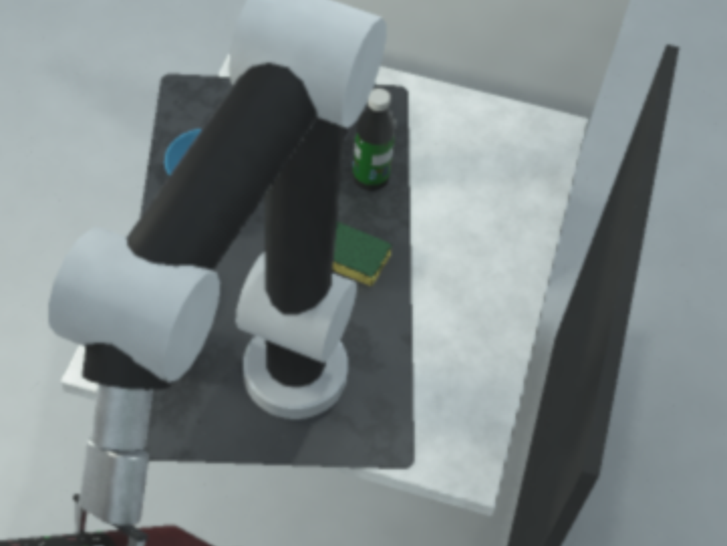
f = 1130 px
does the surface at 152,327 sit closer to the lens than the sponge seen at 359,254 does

Yes.

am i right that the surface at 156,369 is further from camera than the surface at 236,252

No.

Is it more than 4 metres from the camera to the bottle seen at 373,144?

No.

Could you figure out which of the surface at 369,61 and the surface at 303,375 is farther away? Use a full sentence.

Between the surface at 369,61 and the surface at 303,375, the one lying at greater depth is the surface at 303,375.

